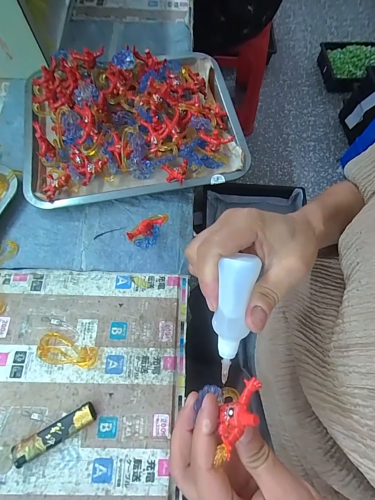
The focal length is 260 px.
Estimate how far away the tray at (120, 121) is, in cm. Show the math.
Edge pixels: (24, 132), (243, 132)
Physical span ≈ 32.4 cm
Span in pixels = 243 − 24 = 219 px
Depth = focal length × physical span ÷ span in pixels = 260 × 32.4 ÷ 219 = 38.5 cm
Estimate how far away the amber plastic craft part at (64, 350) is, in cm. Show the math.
Edge pixels: (39, 341), (95, 364)
Physical span ≈ 6.8 cm
Span in pixels = √((95 − 39)² + (364 − 341)²) = 61 px
Depth = focal length × physical span ÷ span in pixels = 260 × 6.8 ÷ 61 = 29.0 cm
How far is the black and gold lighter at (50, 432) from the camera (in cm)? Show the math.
Edge pixels: (12, 459), (94, 409)
Physical span ≈ 9.8 cm
Span in pixels = √((94 − 12)² + (459 − 409)²) = 96 px
Depth = focal length × physical span ÷ span in pixels = 260 × 9.8 ÷ 96 = 26.5 cm
